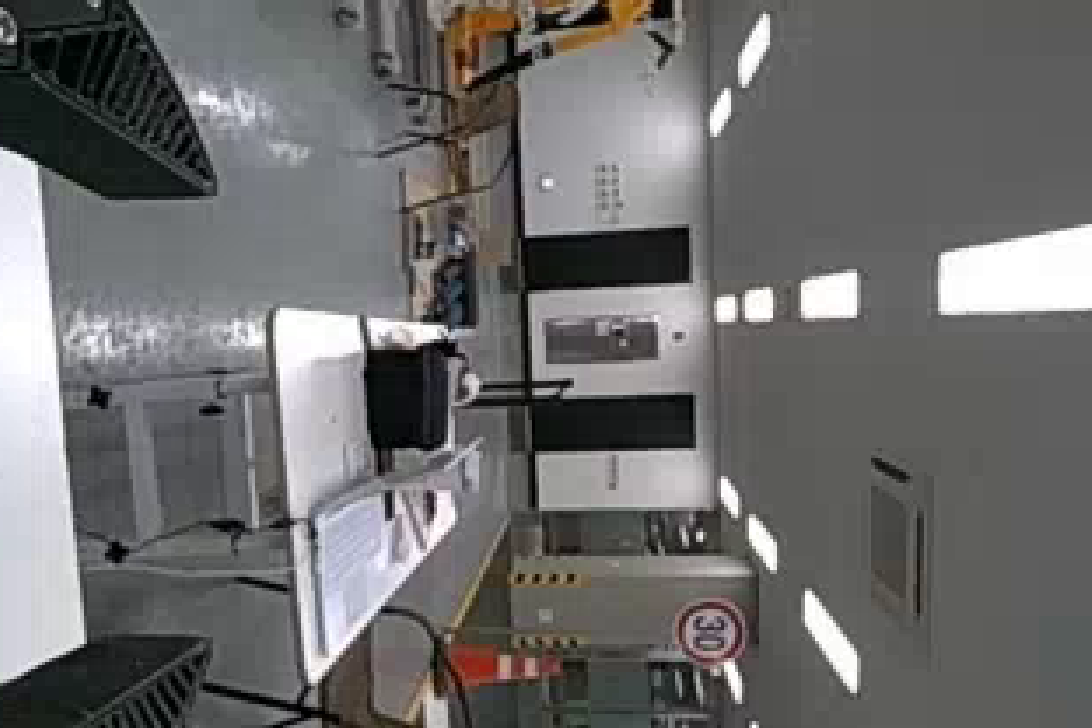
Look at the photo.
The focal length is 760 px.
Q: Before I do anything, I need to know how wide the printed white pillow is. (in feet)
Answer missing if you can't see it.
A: missing
